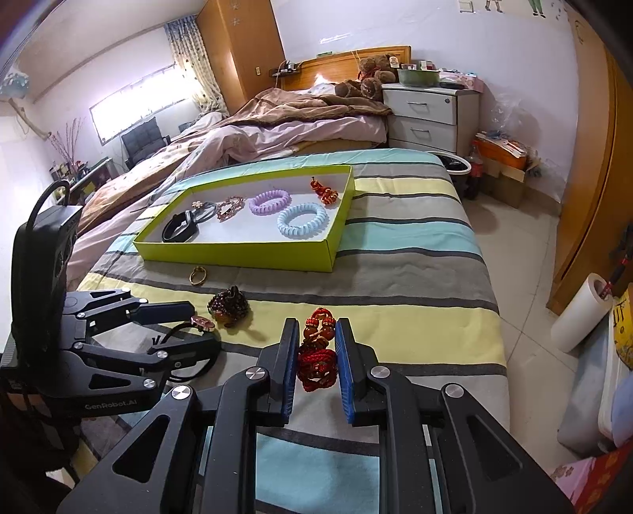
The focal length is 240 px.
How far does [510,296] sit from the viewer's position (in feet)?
2.161

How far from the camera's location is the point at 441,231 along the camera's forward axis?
0.685ft

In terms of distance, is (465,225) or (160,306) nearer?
(160,306)

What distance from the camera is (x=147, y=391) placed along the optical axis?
3.68 inches

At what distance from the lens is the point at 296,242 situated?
0.187 m

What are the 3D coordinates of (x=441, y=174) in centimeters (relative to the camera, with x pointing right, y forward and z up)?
(18.1, 29.6, 13.0)

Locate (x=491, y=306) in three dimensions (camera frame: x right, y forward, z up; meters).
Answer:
(0.133, 0.147, -0.031)

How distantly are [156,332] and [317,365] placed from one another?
0.177m

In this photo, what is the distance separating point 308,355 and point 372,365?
0.115 ft

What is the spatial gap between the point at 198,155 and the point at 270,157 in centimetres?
28.5

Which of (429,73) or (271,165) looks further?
(429,73)

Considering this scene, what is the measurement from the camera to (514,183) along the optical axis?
88.2 cm

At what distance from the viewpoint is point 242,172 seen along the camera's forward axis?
0.429 m

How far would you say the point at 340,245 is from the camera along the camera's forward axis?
0.224m

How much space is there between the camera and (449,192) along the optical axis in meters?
0.258

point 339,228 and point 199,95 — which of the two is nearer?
point 339,228

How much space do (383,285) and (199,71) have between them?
3.140m

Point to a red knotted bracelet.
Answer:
(319, 356)
